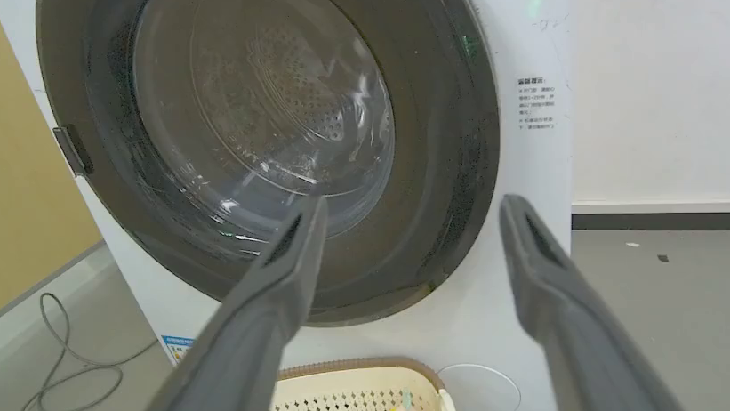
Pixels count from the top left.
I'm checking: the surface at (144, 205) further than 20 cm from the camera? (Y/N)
Y
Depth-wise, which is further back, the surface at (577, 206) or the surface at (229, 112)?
the surface at (577, 206)
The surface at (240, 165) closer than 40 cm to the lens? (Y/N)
N
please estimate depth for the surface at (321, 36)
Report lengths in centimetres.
approximately 42.4 cm
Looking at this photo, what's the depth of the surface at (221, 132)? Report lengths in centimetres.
approximately 53.0 cm
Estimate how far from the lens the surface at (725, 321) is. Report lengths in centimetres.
approximately 66.5 cm
